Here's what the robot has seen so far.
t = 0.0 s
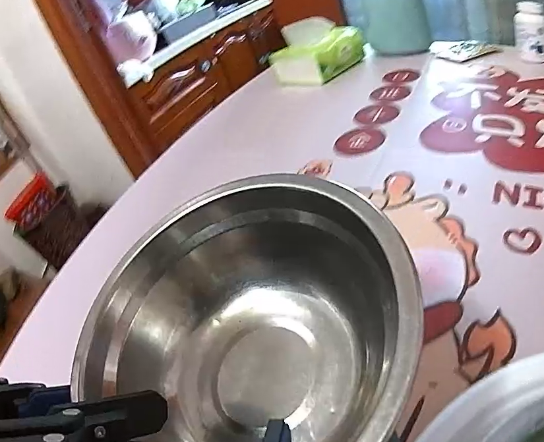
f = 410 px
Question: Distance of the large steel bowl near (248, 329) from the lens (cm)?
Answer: Close to 19.4 cm.

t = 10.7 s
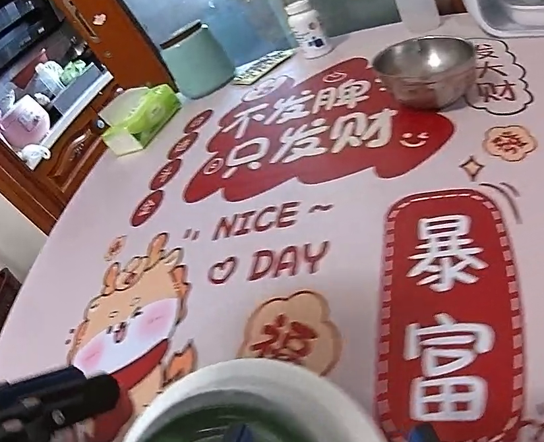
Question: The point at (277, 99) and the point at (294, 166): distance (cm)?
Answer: It's about 19.5 cm.

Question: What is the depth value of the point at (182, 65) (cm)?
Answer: About 71.1 cm.

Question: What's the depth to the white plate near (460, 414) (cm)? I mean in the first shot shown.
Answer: Close to 16.5 cm.

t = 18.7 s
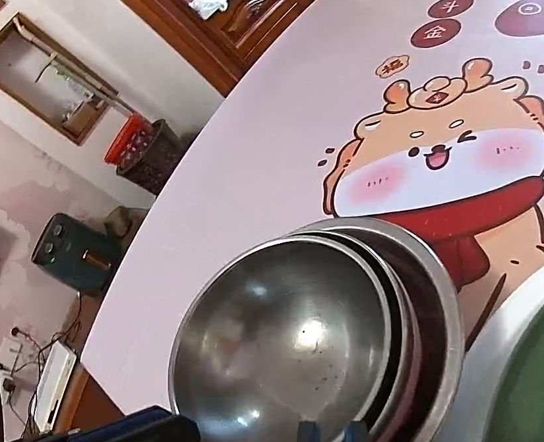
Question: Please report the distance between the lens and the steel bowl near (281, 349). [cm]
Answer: Somewhere near 17.7 cm.

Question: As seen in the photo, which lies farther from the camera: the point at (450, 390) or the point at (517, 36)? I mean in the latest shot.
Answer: The farther one is the point at (517, 36).

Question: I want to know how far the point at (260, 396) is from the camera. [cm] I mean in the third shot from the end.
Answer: The point at (260, 396) sits about 16.8 cm away.

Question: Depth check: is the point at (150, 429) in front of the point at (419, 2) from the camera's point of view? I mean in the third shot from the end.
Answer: Yes.

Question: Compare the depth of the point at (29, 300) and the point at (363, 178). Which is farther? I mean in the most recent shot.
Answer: The point at (29, 300) sits farther back.

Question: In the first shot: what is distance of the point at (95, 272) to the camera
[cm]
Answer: Around 42.6 cm.

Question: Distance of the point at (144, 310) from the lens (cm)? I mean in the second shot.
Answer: The depth is 39.0 cm.

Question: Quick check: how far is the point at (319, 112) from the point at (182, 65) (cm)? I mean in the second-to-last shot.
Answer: Somewhere around 34.7 cm.

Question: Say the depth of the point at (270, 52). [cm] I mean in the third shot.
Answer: Roughly 61.2 cm.

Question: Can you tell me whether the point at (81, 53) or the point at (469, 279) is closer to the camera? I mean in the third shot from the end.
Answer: That's the point at (469, 279).

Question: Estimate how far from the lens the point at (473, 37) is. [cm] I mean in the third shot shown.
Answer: The depth is 33.6 cm.

